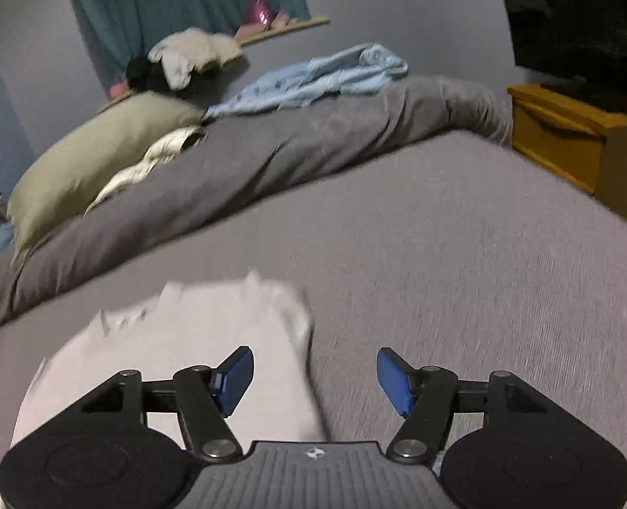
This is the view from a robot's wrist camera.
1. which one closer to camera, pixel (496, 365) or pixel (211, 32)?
Pixel (496, 365)
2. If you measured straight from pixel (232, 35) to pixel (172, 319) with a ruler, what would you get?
8.1 ft
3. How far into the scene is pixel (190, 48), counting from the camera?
5.6 ft
